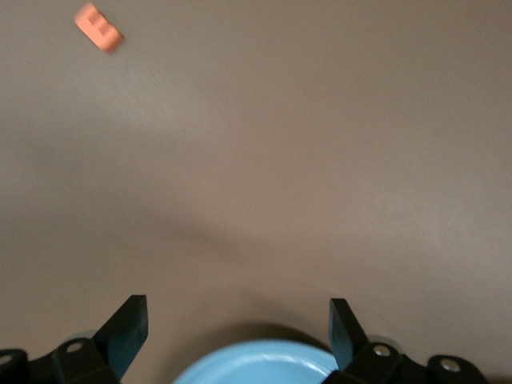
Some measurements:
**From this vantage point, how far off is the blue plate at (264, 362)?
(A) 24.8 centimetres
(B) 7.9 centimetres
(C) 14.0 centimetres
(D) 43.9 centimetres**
(A)

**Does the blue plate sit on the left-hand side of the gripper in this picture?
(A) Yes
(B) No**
(B)

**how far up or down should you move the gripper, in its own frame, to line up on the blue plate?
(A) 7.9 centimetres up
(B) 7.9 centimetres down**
(B)

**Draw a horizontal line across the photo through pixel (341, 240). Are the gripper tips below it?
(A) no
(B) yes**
(B)

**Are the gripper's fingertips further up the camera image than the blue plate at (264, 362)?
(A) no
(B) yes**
(B)

